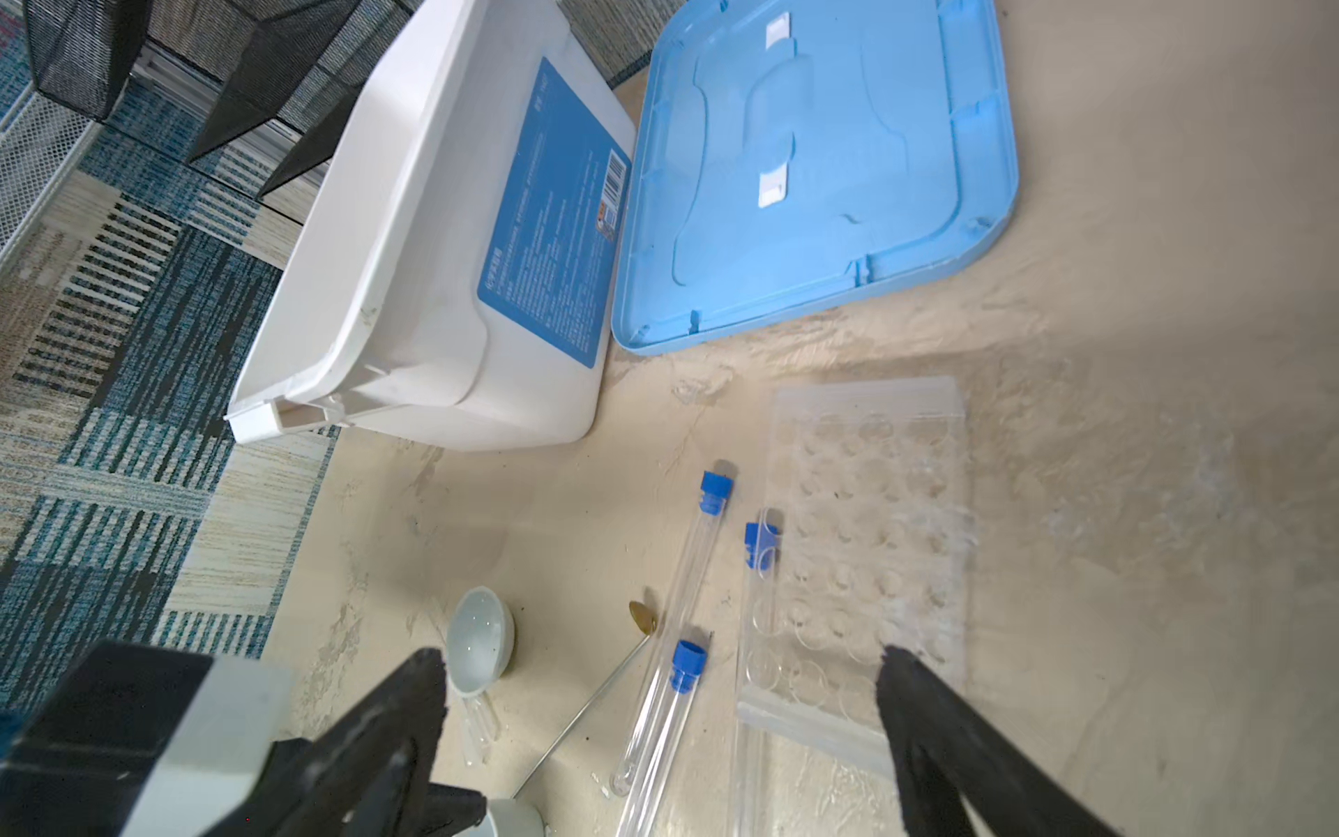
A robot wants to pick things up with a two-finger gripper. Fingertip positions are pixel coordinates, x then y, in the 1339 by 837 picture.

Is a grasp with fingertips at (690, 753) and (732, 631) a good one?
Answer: No

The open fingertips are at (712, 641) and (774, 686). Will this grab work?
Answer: No

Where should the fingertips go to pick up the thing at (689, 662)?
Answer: [[667, 647], [720, 690]]

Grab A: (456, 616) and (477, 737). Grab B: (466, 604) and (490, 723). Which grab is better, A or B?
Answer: B

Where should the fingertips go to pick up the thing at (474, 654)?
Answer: [[487, 714], [505, 574]]

